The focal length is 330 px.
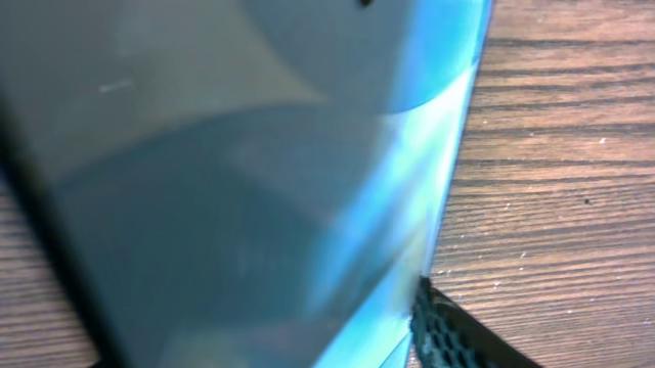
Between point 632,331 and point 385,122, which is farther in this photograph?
point 632,331

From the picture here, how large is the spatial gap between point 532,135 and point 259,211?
2.87 inches

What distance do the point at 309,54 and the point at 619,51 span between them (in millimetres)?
73

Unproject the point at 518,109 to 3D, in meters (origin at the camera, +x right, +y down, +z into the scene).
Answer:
(0.047, -0.019, 0.081)

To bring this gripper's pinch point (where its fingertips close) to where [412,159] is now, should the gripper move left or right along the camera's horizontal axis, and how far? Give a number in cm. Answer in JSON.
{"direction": "right", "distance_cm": 2.2}

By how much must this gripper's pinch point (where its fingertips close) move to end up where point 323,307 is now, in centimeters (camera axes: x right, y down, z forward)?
(0.0, 0.4, 0.6)

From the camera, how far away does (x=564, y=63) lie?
77 millimetres

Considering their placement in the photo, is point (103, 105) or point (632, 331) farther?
point (632, 331)

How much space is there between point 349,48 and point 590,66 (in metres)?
0.06

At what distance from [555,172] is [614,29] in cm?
3.7

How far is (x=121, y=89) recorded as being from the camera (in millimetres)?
67

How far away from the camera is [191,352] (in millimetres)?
66

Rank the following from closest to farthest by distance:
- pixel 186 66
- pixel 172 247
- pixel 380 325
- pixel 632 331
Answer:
pixel 186 66 → pixel 172 247 → pixel 380 325 → pixel 632 331

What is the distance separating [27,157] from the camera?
0.235ft

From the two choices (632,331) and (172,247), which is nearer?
(172,247)

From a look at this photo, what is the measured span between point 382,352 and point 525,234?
62 mm

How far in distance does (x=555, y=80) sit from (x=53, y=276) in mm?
137

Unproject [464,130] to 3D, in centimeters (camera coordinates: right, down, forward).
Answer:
(3.4, -1.4, 8.2)

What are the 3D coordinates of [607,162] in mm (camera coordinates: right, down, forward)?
(79, -7, 93)

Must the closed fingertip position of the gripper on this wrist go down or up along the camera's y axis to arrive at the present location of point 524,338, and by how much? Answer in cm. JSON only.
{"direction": "down", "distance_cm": 3.0}

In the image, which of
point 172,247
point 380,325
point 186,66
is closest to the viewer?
point 186,66

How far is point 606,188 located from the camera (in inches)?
3.88

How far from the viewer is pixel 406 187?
8.7 centimetres

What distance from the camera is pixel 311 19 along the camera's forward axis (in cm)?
6.5

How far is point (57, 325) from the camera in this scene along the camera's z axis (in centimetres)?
9.7

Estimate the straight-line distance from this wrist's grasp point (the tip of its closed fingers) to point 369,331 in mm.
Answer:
25

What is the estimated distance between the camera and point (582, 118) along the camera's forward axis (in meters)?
0.09
